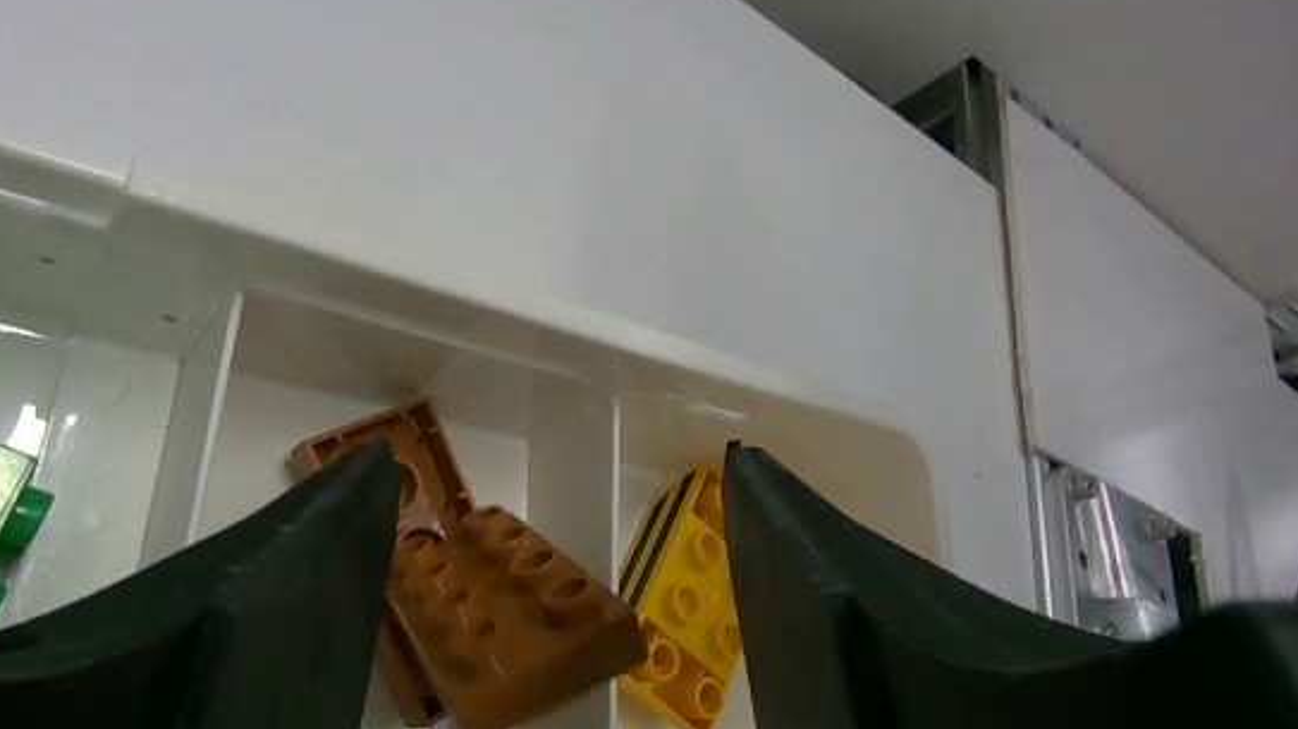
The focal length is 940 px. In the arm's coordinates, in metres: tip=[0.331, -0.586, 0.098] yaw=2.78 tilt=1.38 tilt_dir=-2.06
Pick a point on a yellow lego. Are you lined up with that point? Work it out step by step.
Yellow lego: pixel (677, 589)
Going straight down, the gripper lands at: (418, 546)
Gap right in the image ≈ 0.067 m
Gap up in the image ≈ 0.000 m
Image right, in the arm's axes = (cos(yaw), sin(yaw)) = (cos(2.78), sin(2.78)) = (-0.935, 0.354)
Image up, in the arm's axes = (-sin(yaw), cos(yaw)) = (-0.354, -0.935)
Move = gap right · image right + gap up · image up = 0.067 · (-0.935, 0.354) + 0.000 · (-0.354, -0.935) = (-0.063, 0.024) m
New position = tip + move = (0.331, -0.586) + (-0.063, 0.024) = (0.268, -0.562) m
Distance to move = √((-0.063)² + 0.024²) = 0.067 m
Lined up (within 0.02 m)? 0.067 ≥ 0.02, so no
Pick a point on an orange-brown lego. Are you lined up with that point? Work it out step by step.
Orange-brown lego: pixel (512, 634)
Going straight down, the gripper lands at: (418, 546)
Gap right in the image ≈ 0.008 m
Gap up in the image ≈ -0.021 m
Image right, in the arm's axes = (cos(yaw), sin(yaw)) = (cos(2.78), sin(2.78)) = (-0.935, 0.354)
Image up, in the arm's axes = (-sin(yaw), cos(yaw)) = (-0.354, -0.935)
Move = gap right · image right + gap up · image up = 0.008 · (-0.935, 0.354) + (-0.021) · (-0.354, -0.935) = (0.000, 0.022) m
New position = tip + move = (0.331, -0.586) + (0.000, 0.022) = (0.331, -0.564) m
Distance to move = √(0.000² + 0.022²) = 0.022 m
Lined up (within 0.02 m)? 0.022 ≥ 0.02, so no
